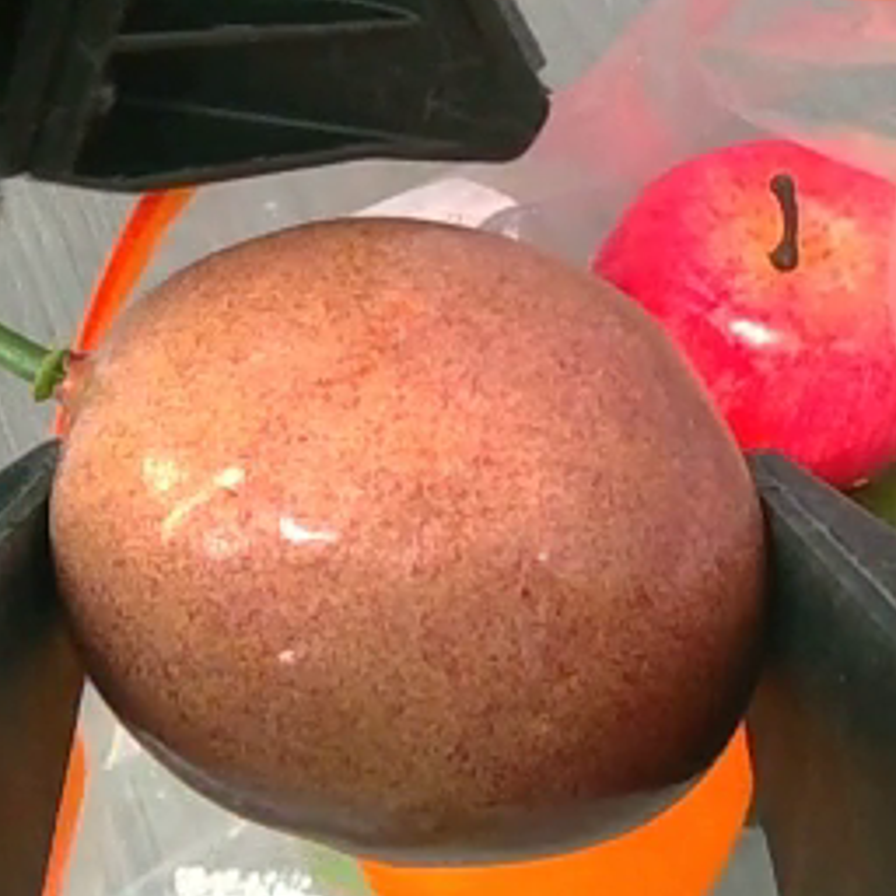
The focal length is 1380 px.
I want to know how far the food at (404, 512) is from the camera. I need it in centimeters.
10.8 centimeters.
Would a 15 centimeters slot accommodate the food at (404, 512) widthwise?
Yes.
